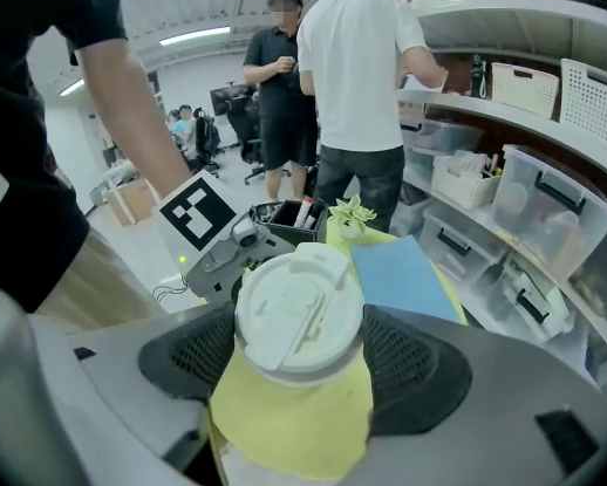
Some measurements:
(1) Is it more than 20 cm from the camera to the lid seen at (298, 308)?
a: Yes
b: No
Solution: b
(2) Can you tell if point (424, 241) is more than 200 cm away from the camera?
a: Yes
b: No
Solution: b
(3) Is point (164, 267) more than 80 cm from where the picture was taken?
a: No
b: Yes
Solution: b
